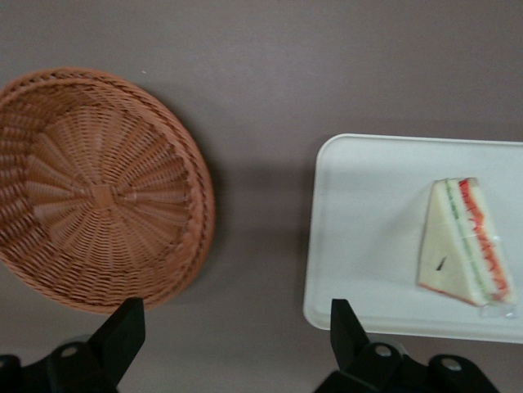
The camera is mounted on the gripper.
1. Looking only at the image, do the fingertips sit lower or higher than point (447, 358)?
higher
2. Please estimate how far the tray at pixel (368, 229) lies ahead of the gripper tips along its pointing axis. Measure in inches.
9 in
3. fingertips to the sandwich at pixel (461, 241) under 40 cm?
yep
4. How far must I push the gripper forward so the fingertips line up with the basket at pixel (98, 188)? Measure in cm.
25 cm
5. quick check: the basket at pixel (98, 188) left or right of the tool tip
left
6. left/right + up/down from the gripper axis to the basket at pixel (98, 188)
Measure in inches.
left 8 in; up 1 in
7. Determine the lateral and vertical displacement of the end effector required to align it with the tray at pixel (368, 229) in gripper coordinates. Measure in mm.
right 147 mm; down 25 mm
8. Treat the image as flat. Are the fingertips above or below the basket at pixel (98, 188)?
below
